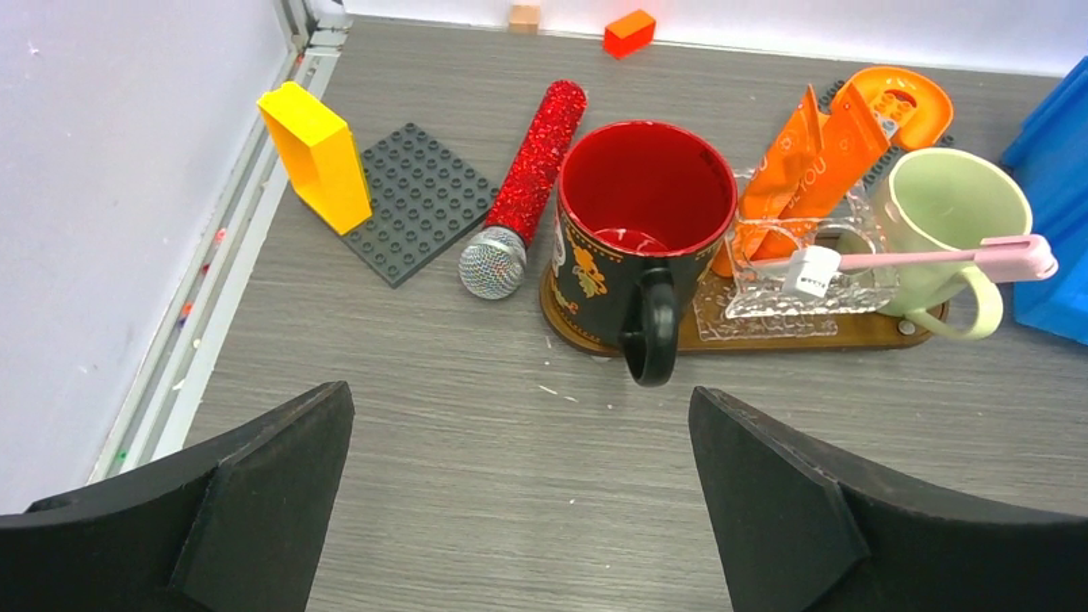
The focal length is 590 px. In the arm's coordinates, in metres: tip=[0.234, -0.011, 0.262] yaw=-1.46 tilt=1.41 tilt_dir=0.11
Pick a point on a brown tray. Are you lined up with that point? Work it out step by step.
Brown tray: at (850, 331)
Where the gripper would land if it went straight down: (514, 561)
Gap right in the picture ≈ 0.241 m
Gap up in the picture ≈ 0.151 m
Picture right, in the arm's axes = (cos(yaw), sin(yaw)) = (cos(-1.46), sin(-1.46)) = (0.111, -0.994)
Picture up, in the arm's axes = (-sin(yaw), cos(yaw)) = (0.994, 0.111)
Move = gap right × picture right + gap up × picture up = 0.241 × (0.111, -0.994) + 0.151 × (0.994, 0.111) = (0.177, -0.223) m
Target = tip + move = (0.234, -0.011) + (0.177, -0.223) = (0.411, -0.234) m
Length of the move = √(0.177² + (-0.223)²) = 0.285 m
Lined up (within 0.02 m)? 0.285 ≥ 0.02, so no
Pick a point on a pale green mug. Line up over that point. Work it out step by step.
Pale green mug: at (949, 202)
Where the gripper would land if it went straight down: (514, 561)
Gap right in the picture ≈ 0.302 m
Gap up in the picture ≈ 0.221 m
Picture right, in the arm's axes = (cos(yaw), sin(yaw)) = (cos(-1.46), sin(-1.46)) = (0.111, -0.994)
Picture up, in the arm's axes = (-sin(yaw), cos(yaw)) = (0.994, 0.111)
Move = gap right × picture right + gap up × picture up = 0.302 × (0.111, -0.994) + 0.221 × (0.994, 0.111) = (0.253, -0.276) m
Target = tip + move = (0.234, -0.011) + (0.253, -0.276) = (0.487, -0.287) m
Length of the move = √(0.253² + (-0.276)²) = 0.374 m
Lined up already (within 0.02 m)? 0.374 ≥ 0.02, so no
